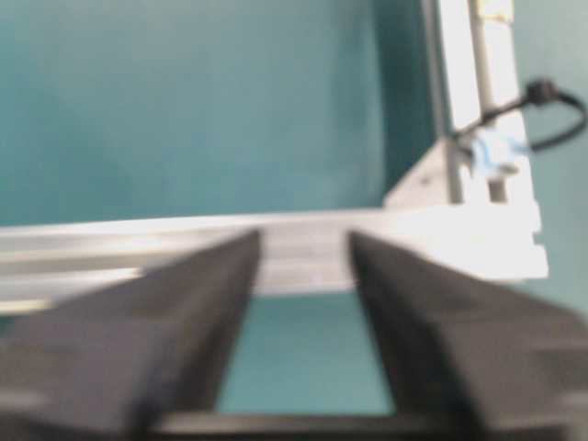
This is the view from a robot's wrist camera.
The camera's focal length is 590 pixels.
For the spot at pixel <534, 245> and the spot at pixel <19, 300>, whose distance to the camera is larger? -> spot at pixel <534, 245>
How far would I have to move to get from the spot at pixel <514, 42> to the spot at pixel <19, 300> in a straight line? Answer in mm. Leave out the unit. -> 246
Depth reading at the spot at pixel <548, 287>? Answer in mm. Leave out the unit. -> 256
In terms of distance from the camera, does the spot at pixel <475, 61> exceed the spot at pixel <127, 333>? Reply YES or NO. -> YES
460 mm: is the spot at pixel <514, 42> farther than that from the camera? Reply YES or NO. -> NO
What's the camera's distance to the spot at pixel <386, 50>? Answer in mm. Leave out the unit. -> 273
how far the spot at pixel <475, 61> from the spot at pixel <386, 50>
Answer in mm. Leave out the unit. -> 42
